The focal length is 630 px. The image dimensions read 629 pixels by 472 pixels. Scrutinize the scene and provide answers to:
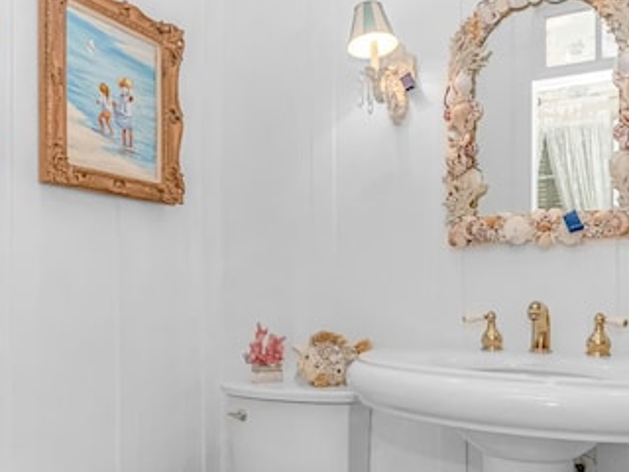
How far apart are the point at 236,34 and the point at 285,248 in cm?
75

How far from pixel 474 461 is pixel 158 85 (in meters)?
1.45

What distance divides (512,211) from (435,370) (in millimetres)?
657

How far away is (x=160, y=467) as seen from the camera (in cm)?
188

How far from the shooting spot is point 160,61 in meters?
2.00

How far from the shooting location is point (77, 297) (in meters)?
1.68

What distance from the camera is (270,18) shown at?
6.99 ft

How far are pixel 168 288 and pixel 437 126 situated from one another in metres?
0.95

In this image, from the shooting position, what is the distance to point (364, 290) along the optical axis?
74.9 inches

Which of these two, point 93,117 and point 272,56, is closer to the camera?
point 93,117

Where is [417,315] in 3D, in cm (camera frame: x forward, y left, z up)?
(182, -30, -24)

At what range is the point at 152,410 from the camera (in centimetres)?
188

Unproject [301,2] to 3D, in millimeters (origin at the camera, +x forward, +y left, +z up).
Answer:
(2082, 34, 737)

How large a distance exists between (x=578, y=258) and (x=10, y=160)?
142 centimetres

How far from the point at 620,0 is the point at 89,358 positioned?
166 centimetres

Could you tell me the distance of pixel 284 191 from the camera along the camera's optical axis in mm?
2056

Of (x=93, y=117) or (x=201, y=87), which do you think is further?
(x=201, y=87)

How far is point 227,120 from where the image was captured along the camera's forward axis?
7.19 ft

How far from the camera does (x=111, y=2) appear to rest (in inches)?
72.1

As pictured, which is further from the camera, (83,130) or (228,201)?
(228,201)

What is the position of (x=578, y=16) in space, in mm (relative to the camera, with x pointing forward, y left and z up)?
(1658, -699, 573)
